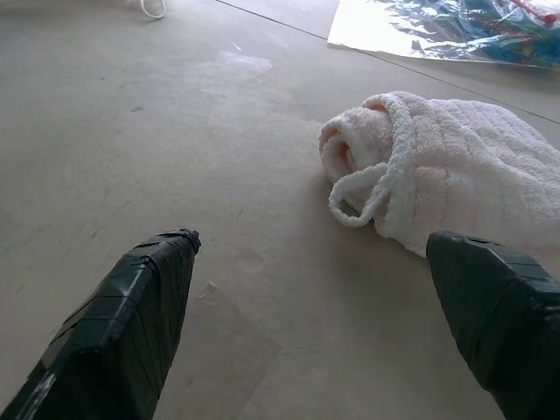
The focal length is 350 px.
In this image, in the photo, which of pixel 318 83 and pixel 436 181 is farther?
pixel 318 83

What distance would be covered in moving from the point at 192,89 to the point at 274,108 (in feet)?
0.178

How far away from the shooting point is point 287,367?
0.112m

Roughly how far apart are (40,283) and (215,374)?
0.072m

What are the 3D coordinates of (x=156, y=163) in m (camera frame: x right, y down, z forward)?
(-0.059, -0.023, 0.170)

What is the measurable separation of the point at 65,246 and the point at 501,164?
177 mm

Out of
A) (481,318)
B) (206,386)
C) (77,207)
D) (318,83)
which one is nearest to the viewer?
(481,318)

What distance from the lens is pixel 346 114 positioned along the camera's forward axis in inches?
6.05

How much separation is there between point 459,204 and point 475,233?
12mm

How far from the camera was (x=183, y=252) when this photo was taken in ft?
0.298

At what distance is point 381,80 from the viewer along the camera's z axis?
0.265m

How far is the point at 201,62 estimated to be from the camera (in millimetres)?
245

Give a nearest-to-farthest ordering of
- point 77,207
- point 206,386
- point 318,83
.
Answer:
point 206,386
point 77,207
point 318,83

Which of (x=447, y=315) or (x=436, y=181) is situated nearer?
(x=447, y=315)

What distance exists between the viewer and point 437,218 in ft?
0.431

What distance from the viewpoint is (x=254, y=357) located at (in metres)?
0.113

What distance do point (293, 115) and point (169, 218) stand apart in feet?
0.347

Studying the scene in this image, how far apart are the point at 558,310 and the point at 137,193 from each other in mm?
150

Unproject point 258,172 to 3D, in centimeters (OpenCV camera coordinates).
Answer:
(-0.8, -1.9, 17.3)

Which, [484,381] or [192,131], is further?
[192,131]

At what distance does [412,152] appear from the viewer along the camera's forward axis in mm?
135

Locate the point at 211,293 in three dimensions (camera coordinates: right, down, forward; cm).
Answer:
(-2.4, 3.1, 12.7)

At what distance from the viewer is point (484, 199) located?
13.1cm
